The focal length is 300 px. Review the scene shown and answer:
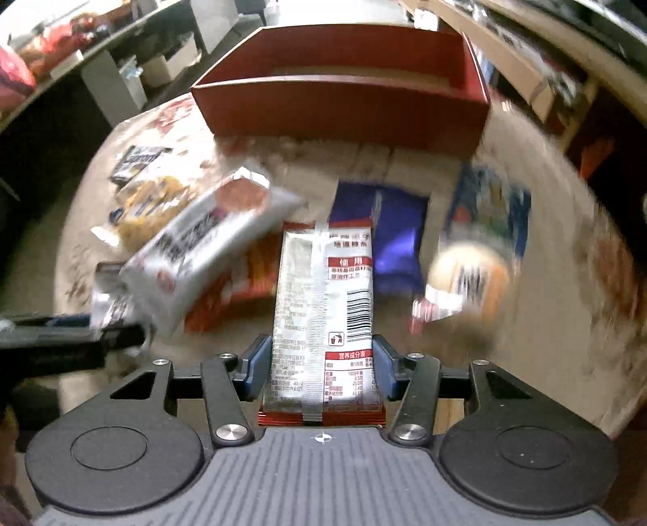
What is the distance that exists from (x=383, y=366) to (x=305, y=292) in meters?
0.051

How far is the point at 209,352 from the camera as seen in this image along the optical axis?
0.628 feet

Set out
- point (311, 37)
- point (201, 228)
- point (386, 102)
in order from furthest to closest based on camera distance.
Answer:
point (311, 37) → point (386, 102) → point (201, 228)

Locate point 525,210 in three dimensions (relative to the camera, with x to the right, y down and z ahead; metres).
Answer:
(0.162, -0.050, 0.199)

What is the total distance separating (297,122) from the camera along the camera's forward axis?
0.830ft

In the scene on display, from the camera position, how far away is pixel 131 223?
0.211 metres

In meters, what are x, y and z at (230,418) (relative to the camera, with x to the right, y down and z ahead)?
(-0.021, 0.033, 0.061)

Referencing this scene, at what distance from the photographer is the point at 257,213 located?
190 mm

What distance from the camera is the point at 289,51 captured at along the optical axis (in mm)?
326

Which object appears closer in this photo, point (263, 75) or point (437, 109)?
point (437, 109)

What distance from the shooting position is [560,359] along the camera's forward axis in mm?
159

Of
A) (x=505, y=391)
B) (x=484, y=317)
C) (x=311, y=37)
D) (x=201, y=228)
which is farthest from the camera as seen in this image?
(x=311, y=37)

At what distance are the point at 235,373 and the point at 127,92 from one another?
2.409 feet

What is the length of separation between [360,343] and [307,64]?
1.255 feet

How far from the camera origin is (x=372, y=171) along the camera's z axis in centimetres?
24.4

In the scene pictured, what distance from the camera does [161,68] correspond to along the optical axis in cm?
65.6

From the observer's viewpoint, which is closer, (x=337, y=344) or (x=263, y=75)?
(x=337, y=344)

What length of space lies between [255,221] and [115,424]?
0.155 m

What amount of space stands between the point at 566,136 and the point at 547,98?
75mm

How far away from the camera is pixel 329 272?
0.141 metres

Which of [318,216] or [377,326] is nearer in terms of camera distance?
[377,326]

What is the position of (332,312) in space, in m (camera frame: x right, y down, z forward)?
(0.004, 0.017, 0.133)

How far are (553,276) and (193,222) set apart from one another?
0.268m
